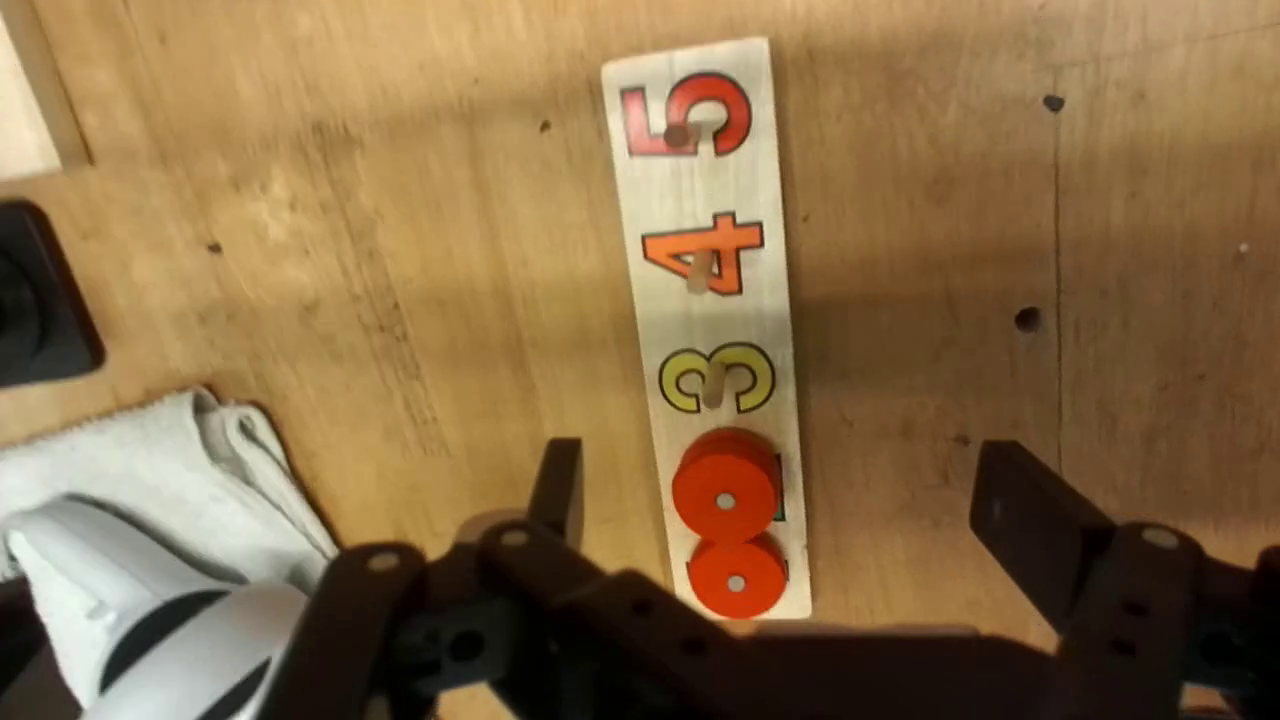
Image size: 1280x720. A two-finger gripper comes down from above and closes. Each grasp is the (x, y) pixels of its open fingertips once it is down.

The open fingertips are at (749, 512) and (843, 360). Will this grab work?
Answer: No

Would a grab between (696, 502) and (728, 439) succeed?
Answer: No

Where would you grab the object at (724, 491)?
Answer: [[647, 466], [808, 487]]

